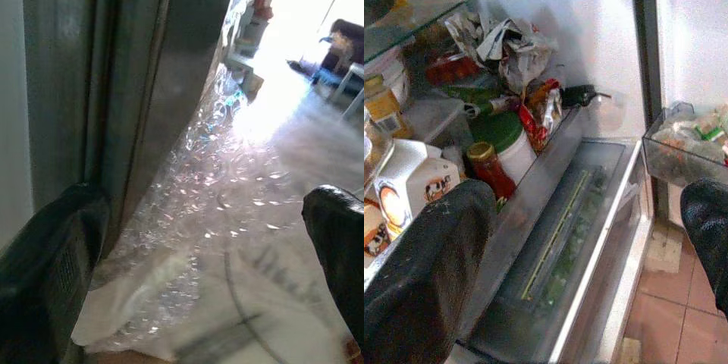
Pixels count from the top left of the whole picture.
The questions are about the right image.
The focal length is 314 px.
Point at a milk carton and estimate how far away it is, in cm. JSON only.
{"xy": [406, 186], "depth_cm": 34.4}
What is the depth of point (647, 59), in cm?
55.4
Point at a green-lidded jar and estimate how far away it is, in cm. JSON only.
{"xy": [505, 144], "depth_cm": 51.1}
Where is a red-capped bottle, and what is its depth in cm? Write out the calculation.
Pixel: (488, 171)
Endpoints: (474, 143), (506, 199)
Size in pixels = sqrt((506 - 474)^2 + (199 - 143)^2) = 64 px
Actual size: about 10.4 cm
Distance from the camera = focal length * actual size / size in pixels = 314 * 10.4 / 64 = 51.0 cm
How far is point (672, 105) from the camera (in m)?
0.583
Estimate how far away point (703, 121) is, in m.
0.528
